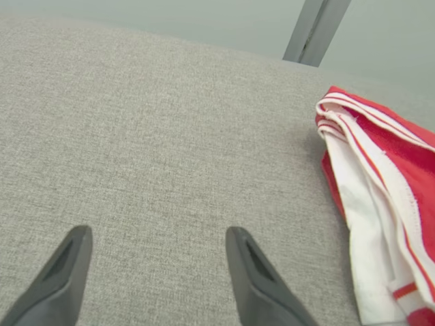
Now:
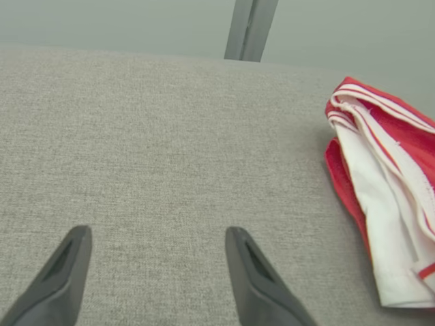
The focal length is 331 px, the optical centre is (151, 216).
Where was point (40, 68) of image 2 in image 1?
[119, 46]
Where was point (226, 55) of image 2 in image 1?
[284, 58]
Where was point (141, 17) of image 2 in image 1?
[208, 10]
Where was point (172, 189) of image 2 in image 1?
[243, 171]
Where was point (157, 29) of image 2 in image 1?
[222, 24]
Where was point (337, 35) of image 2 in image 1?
[401, 53]
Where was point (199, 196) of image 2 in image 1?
[268, 182]
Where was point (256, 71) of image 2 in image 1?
[325, 76]
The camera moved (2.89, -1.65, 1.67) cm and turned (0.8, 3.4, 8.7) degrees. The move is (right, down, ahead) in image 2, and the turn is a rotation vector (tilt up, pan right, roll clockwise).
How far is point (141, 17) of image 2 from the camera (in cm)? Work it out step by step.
Match in image 1: (208, 10)
Lens distortion: small
Corrected for the turn = (208, 10) rotated by (-0.8, -3.4, -8.7) degrees = (157, 13)
Shift in x = 157 - 141 = 16 px
Pixels from centre = 157 - 151 = 6 px
Depth = (focal length · move right - pixels from centre · move ahead) / shift = (331 · 2.89 - 6 · 1.67) / 16 = (956.59 - 10.02) / 16 = 946.57 / 16 = 59.2 cm
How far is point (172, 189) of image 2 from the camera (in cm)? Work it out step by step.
Match in image 1: (243, 171)
Lens distortion: small
Corrected for the turn = (243, 171) rotated by (-0.8, -3.4, -8.7) degrees = (215, 165)
Shift in x = 215 - 172 = 43 px
Pixels from centre = 215 - 151 = 64 px
Depth = (focal length · move right - pixels from centre · move ahead) / shift = (331 · 2.89 - 64 · 1.67) / 43 = (956.59 - 106.88) / 43 = 849.71 / 43 = 19.8 cm
